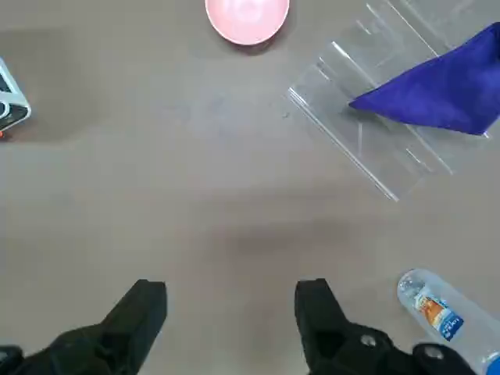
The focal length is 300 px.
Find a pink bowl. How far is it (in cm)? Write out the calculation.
Location: (246, 15)
Opposite edges: (210, 23), (283, 23)
Span in pixels = 283 - 210 = 73 px
True span ≈ 12.2 cm
Distance = focal length × true span / span in pixels = 300 × 12.2 / 73 = 50.1 cm
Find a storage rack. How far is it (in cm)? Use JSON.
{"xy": [358, 137], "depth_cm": 55.8}
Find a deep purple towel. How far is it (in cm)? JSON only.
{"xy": [437, 90], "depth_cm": 42.4}
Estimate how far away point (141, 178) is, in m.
0.579
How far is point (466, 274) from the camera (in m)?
0.599
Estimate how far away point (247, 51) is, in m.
0.536
